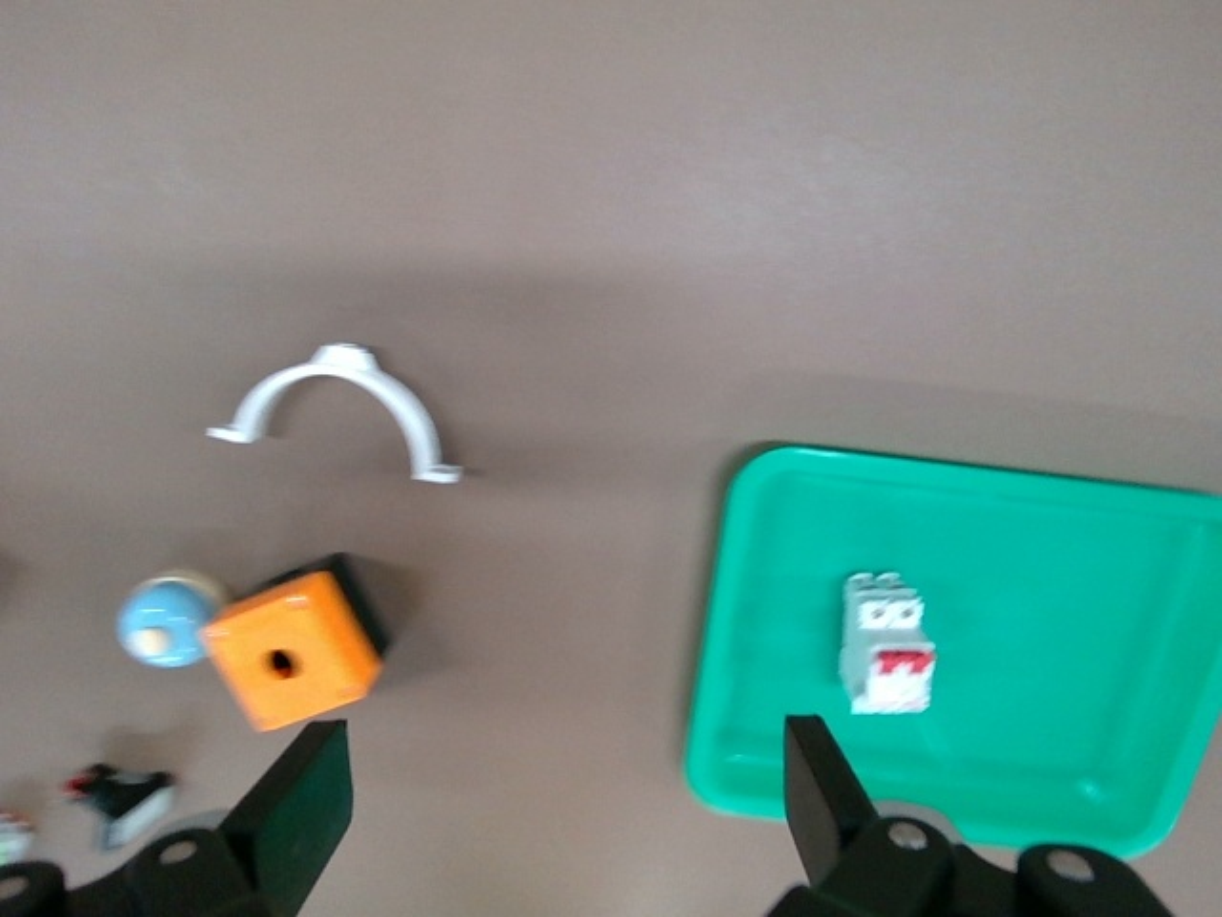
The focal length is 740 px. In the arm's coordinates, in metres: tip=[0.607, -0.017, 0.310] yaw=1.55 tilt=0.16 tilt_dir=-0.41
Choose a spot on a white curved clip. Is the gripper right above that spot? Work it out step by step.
White curved clip: at (346, 362)
Going straight down, the gripper lands at: (623, 428)
Error right in the image ≈ -0.164 m
Error up in the image ≈ 0.044 m
Image right, in the arm's axes = (cos(yaw), sin(yaw)) = (cos(1.55), sin(1.55)) = (0.021, 1.000)
Image up, in the arm's axes = (-sin(yaw), cos(yaw)) = (-1.000, 0.021)
Move = error right × image right + error up × image up = -0.164 × (0.021, 1.000) + 0.044 × (-1.000, 0.021) = (-0.047, -0.163) m
Goal = tip + move = (0.607, -0.017) + (-0.047, -0.163) = (0.560, -0.180) m
Distance to move = √((-0.047)² + (-0.163)²) = 0.170 m
Lined up (within 0.02 m)? 0.170 ≥ 0.02, so no
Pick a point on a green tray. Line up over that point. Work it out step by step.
Green tray: at (1072, 591)
Going straight down, the gripper lands at: (623, 428)
Error right in the image ≈ 0.288 m
Error up in the image ≈ -0.108 m
Image right, in the arm's axes = (cos(yaw), sin(yaw)) = (cos(1.55), sin(1.55)) = (0.021, 1.000)
Image up, in the arm's axes = (-sin(yaw), cos(yaw)) = (-1.000, 0.021)
Move = error right × image right + error up × image up = 0.288 × (0.021, 1.000) + (-0.108) × (-1.000, 0.021) = (0.114, 0.286) m
Goal = tip + move = (0.607, -0.017) + (0.114, 0.286) = (0.721, 0.269) m
Distance to move = √(0.114² + 0.286²) = 0.308 m
Lined up already (within 0.02 m)? 0.308 ≥ 0.02, so no
